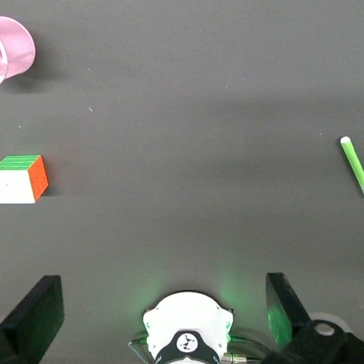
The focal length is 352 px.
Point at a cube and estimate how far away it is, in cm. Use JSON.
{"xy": [19, 178], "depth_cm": 54.3}
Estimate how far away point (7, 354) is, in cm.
9.2
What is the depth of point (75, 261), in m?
0.688
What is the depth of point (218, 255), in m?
0.679
